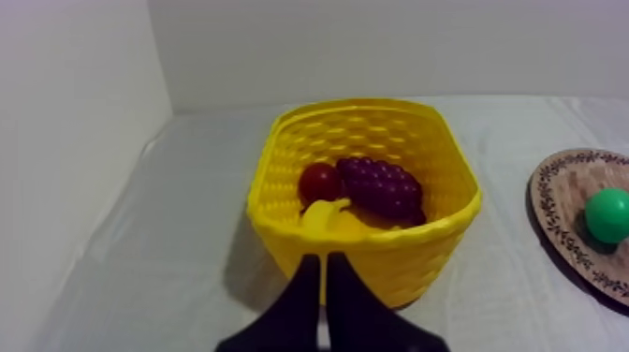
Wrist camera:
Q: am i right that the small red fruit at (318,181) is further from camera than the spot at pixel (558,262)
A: yes
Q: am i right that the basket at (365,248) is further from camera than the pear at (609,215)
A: no
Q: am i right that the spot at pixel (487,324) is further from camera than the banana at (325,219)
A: no
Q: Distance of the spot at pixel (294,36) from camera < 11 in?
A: no
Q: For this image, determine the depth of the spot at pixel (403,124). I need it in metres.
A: ~0.406 m
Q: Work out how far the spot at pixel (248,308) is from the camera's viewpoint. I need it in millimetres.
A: ~323 mm
